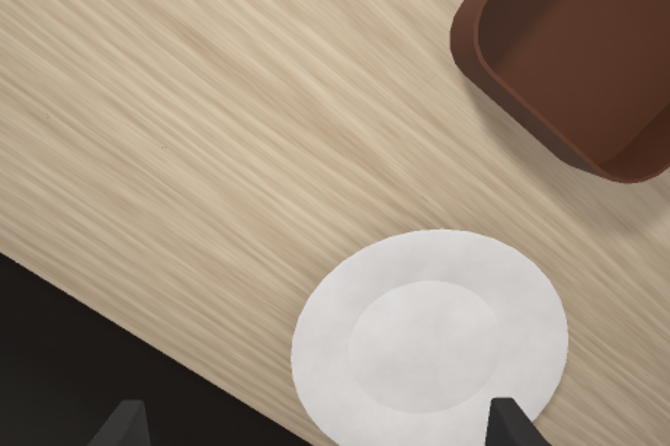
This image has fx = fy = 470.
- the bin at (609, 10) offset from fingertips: right: 20.4 cm, up: 13.3 cm and forward: 25.7 cm
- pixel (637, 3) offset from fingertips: right: 22.2 cm, up: 13.7 cm and forward: 25.7 cm
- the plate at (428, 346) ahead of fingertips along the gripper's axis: 25.5 cm
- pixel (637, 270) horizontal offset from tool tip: right: 26.9 cm
